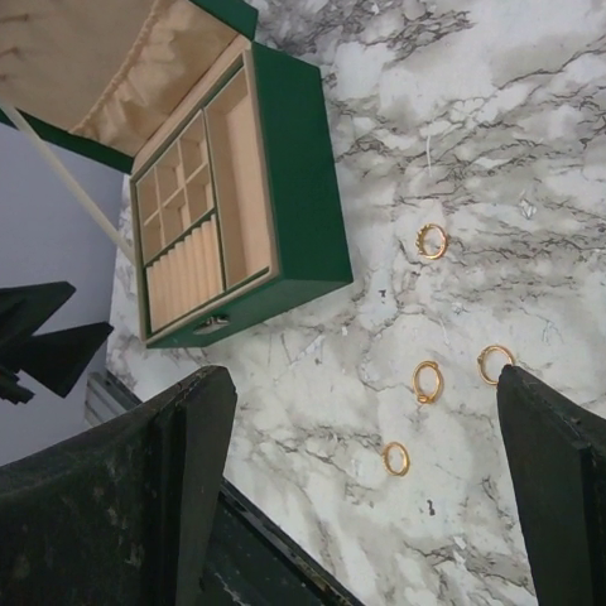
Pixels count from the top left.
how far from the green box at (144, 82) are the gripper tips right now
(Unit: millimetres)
About 401 mm.

